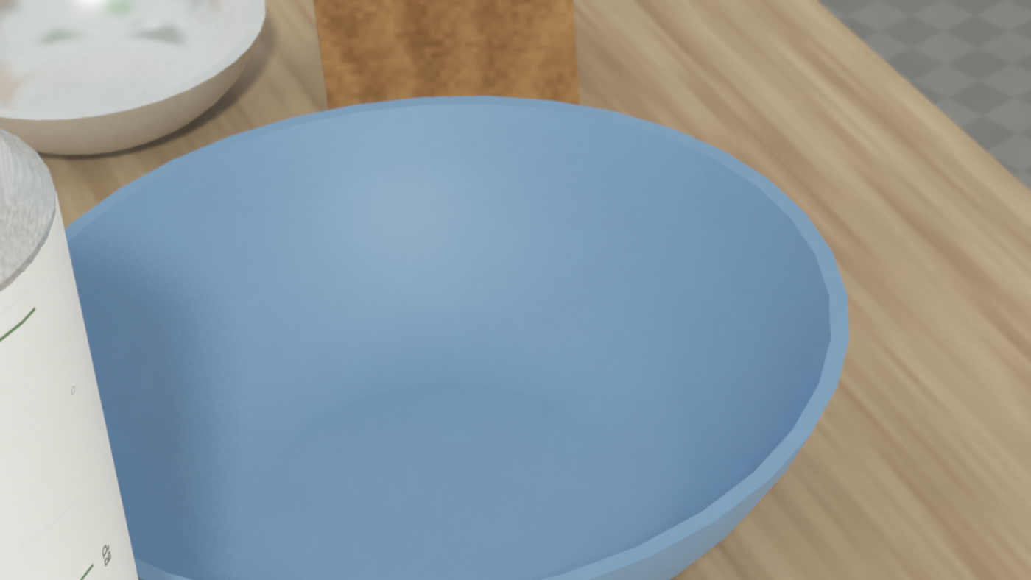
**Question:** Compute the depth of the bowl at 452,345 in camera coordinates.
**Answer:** ~47.4 cm

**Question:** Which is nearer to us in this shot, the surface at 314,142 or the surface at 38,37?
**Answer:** the surface at 314,142

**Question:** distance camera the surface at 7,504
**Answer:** ~29.3 cm

